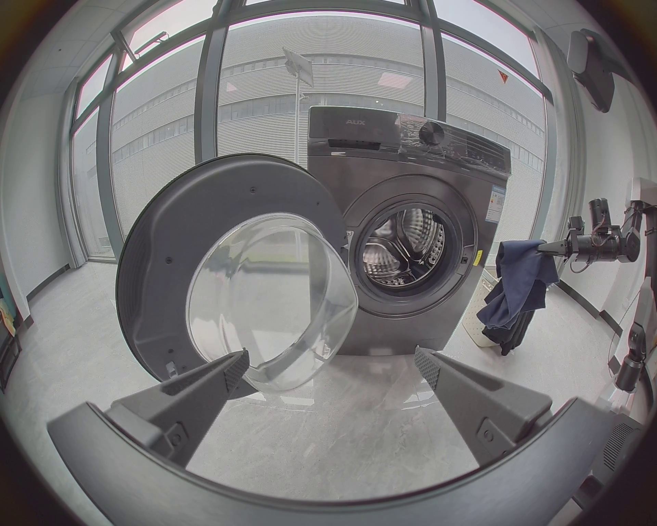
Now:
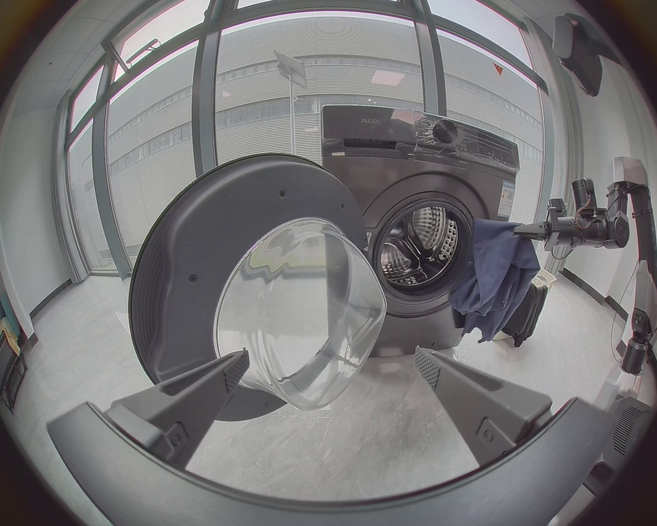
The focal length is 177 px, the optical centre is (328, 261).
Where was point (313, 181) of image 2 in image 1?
[286, 179]
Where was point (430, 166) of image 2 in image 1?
[416, 168]
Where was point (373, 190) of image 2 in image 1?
[356, 190]
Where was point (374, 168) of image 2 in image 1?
[358, 168]
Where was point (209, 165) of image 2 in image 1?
[209, 158]
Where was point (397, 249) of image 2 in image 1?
[387, 251]
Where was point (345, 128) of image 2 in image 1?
[330, 129]
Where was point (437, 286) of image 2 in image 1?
[422, 288]
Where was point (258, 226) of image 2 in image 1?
[229, 218]
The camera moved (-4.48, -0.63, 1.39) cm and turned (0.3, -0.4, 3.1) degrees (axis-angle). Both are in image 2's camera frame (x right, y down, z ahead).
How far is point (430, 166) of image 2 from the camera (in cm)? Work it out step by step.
Same point in image 1: (416, 168)
Lens distortion: too large to triangulate
Estimated depth ≈ 35.6 cm
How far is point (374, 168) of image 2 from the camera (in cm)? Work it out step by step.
Same point in image 1: (358, 168)
Lens distortion: too large to triangulate
Estimated depth ≈ 36.9 cm
